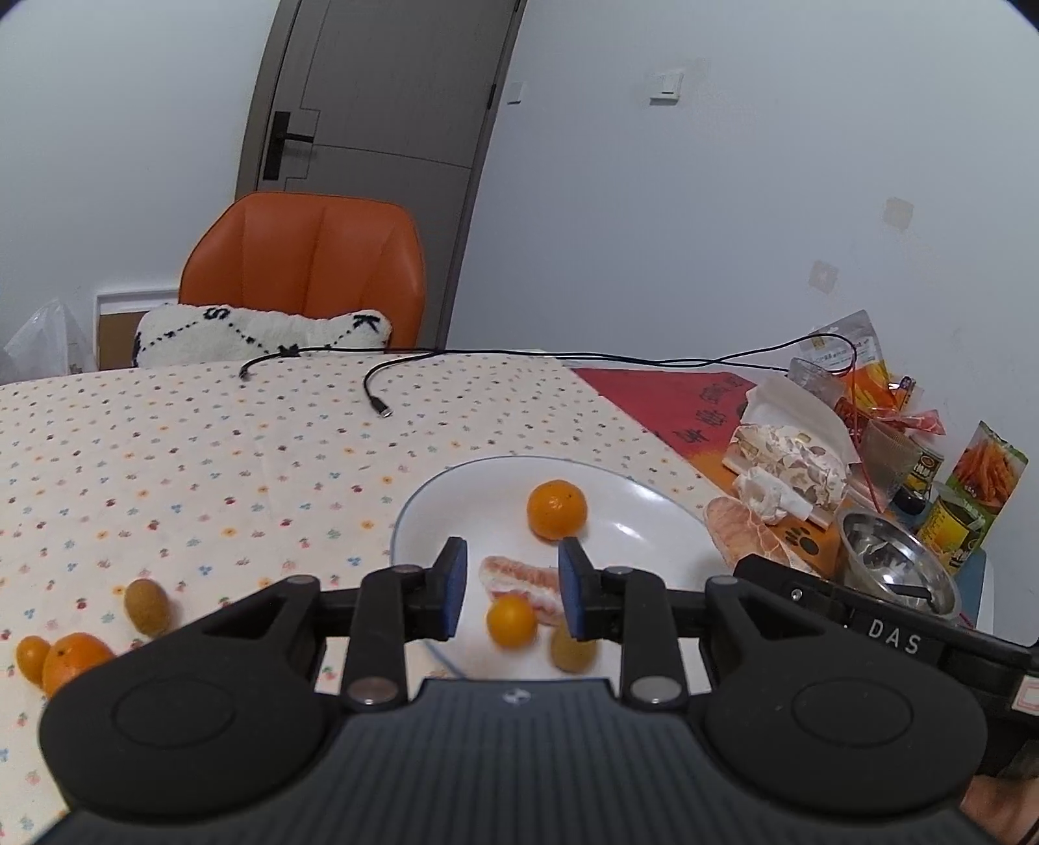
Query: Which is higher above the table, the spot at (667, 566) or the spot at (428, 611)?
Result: the spot at (428, 611)
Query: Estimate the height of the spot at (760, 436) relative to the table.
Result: 5.0 cm
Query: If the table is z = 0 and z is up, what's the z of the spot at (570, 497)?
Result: 3.9 cm
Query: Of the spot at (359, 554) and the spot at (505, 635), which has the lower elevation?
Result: the spot at (359, 554)
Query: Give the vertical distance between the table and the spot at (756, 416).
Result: 6.5 cm
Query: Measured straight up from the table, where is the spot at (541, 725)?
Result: 14.5 cm
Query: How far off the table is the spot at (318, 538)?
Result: 0.0 cm
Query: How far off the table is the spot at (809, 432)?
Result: 7.5 cm
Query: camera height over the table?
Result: 20.0 cm
